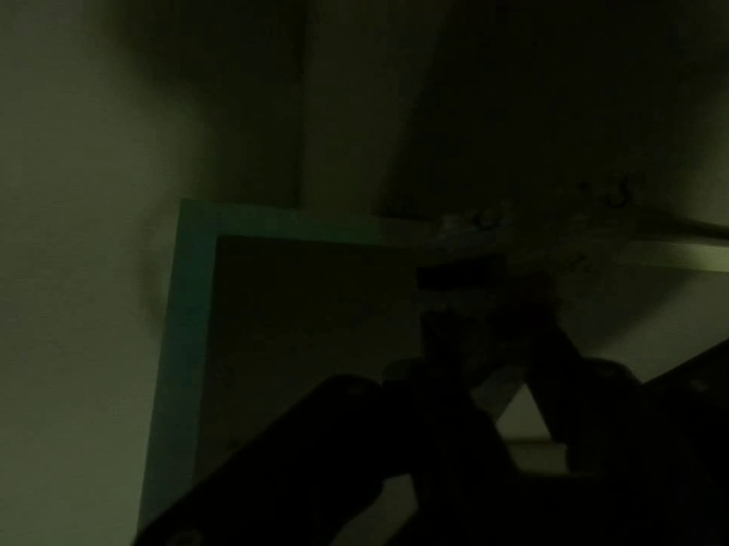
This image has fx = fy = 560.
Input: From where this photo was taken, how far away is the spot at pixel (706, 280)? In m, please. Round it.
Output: Its depth is about 0.24 m.
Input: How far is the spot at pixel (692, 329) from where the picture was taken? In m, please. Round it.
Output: It's roughly 0.29 m from the lens.
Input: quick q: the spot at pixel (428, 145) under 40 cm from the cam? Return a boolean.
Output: True
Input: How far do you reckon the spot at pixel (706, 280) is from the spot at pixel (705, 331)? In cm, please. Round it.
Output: It comes to 7 cm.
